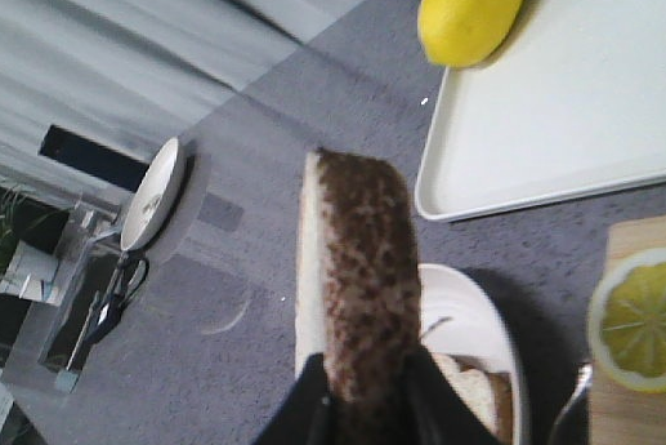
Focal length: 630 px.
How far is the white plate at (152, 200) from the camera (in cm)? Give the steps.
Real span ~ 19.0 cm
Edge pixels: (128, 249), (180, 145)
Span in pixels = sqrt((180 - 128)**2 + (249 - 145)**2) = 116 px
Distance from the camera = focal length * real span / span in pixels = 630 * 19.0 / 116 = 103.2 cm
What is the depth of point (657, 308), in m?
0.247
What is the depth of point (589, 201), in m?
0.324
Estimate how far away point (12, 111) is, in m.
1.343
